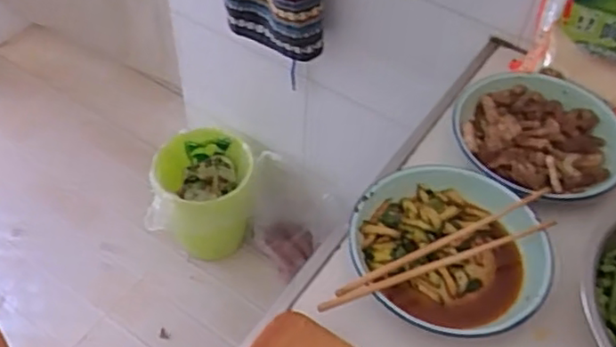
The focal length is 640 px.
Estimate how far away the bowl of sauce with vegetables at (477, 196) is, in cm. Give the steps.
Edge pixels: (348, 252), (553, 252)
True span ≈ 20.1 cm
Span in pixels = 553 − 348 = 205 px
Depth = focal length × true span ÷ span in pixels = 640 × 20.1 ÷ 205 = 62.8 cm
